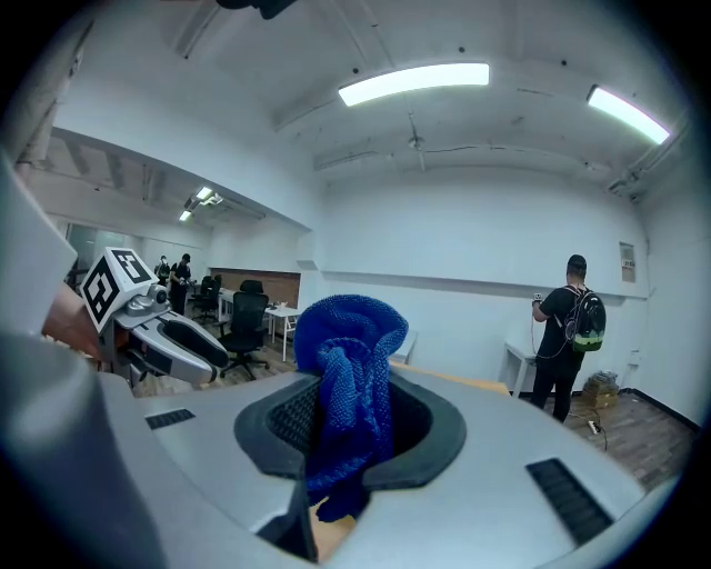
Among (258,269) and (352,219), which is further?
(258,269)

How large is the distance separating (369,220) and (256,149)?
1.895m

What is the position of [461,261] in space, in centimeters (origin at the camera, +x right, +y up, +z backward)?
(140.8, 26.6, -193.6)

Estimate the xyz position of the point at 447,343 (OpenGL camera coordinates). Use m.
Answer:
(1.270, -0.824, -2.004)

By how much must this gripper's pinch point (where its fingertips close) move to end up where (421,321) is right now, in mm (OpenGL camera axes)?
(965, -491, -2087)

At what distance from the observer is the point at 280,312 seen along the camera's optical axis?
2.720 meters

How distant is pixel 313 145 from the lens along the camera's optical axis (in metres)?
2.252

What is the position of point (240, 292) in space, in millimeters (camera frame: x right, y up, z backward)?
(-1638, -154, -2211)

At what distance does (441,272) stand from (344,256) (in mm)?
1492

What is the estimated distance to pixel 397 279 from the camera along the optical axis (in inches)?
95.07

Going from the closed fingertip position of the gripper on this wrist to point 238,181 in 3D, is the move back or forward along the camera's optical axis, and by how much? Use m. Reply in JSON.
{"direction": "forward", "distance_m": 1.439}

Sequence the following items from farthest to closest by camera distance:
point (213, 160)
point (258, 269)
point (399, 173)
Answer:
point (258, 269), point (399, 173), point (213, 160)

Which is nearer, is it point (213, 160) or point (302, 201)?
point (213, 160)

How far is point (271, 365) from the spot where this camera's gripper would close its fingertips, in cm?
279.9

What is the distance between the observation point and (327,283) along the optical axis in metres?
2.968

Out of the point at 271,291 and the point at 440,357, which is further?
the point at 271,291

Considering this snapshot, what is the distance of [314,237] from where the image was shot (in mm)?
2829

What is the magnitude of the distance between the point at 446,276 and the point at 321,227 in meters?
2.218

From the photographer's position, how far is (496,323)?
5.709ft

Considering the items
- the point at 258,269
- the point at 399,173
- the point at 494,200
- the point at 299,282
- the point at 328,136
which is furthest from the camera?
the point at 258,269

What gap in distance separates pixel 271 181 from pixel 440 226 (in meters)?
2.363

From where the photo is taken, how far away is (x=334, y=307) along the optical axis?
0.100 m

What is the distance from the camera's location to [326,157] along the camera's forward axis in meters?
2.490

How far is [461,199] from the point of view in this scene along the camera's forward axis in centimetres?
195.1

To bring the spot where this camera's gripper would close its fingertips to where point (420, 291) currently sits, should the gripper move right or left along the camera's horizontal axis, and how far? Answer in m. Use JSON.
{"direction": "right", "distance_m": 0.960}

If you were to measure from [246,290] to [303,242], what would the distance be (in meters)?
1.270

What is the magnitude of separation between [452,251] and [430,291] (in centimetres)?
61.2
